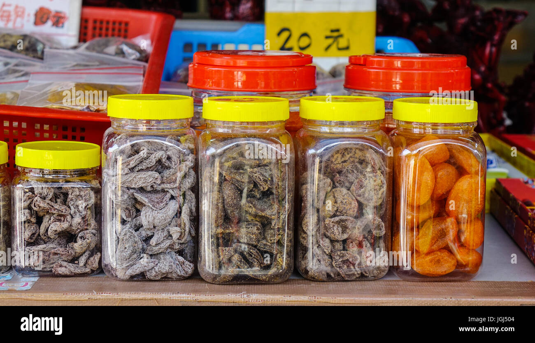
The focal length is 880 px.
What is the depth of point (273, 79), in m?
0.857
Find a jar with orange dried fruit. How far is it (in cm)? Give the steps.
Location: (438, 190)
Edge pixels: (436, 99), (438, 280)
Apparent size = √((438 − 436)² + (280 − 99)²) = 181 px
Real size ≈ 16.8 cm
Distance = focal length × real size / apparent size = 880 × 16.8 / 181 = 81.7 cm
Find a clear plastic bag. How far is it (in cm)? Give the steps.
Location: (79, 89)
Edge pixels: (20, 94), (142, 82)
Apparent size = √((142 − 20)² + (94 − 82)²) = 123 px
Real size ≈ 14.3 cm
Distance = focal length × real size / apparent size = 880 × 14.3 / 123 = 102.3 cm
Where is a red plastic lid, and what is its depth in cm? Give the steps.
Location: (408, 73)
Edge pixels: (346, 73), (469, 73)
Apparent size = 469 − 346 = 123 px
Real size ≈ 12.4 cm
Distance = focal length × real size / apparent size = 880 × 12.4 / 123 = 88.7 cm
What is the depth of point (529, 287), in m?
0.817
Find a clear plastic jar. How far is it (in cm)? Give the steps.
Location: (246, 191)
Edge pixels: (245, 96), (245, 283)
Apparent size = 283 − 96 = 187 px
Real size ≈ 16.9 cm
Distance = focal length × real size / apparent size = 880 × 16.9 / 187 = 79.5 cm
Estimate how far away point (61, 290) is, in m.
0.792
